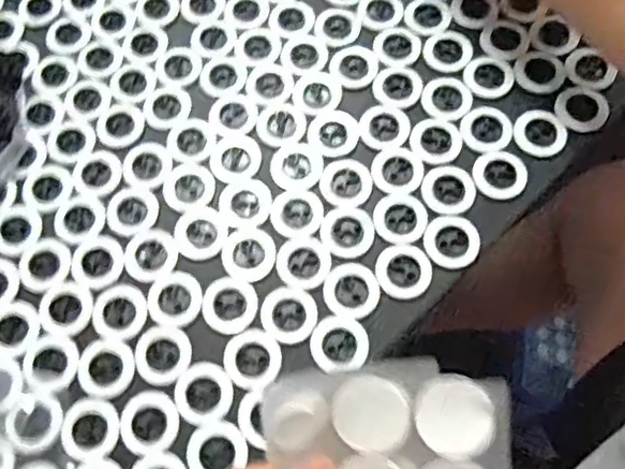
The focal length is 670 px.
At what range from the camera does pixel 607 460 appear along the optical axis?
428 mm

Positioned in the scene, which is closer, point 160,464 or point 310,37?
point 160,464

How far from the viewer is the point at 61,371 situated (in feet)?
1.064

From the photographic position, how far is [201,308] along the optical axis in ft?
1.110

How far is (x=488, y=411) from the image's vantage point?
24.7 cm

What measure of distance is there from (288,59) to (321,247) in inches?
4.90

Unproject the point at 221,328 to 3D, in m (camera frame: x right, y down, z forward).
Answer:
(-0.046, 0.048, 0.334)

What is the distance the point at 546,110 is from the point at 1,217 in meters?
0.311

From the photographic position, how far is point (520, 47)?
0.405 meters

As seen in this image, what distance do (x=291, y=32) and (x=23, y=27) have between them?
17.0 centimetres

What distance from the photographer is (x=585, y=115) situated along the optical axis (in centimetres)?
38.6

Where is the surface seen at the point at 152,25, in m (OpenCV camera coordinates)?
(-0.100, -0.130, 0.413)

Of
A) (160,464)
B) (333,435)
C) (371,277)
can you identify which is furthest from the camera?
(371,277)

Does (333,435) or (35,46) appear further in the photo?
(35,46)

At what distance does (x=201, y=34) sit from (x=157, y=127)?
0.233 feet

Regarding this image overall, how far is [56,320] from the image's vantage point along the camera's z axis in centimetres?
33.6

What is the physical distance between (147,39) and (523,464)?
48.3 cm

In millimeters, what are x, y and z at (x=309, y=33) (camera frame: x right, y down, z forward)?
(-2, -123, 411)

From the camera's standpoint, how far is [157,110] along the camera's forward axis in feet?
1.271

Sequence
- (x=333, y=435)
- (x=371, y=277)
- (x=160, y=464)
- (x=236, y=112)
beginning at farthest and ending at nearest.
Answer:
1. (x=236, y=112)
2. (x=371, y=277)
3. (x=160, y=464)
4. (x=333, y=435)

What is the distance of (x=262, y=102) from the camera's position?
15.30 inches
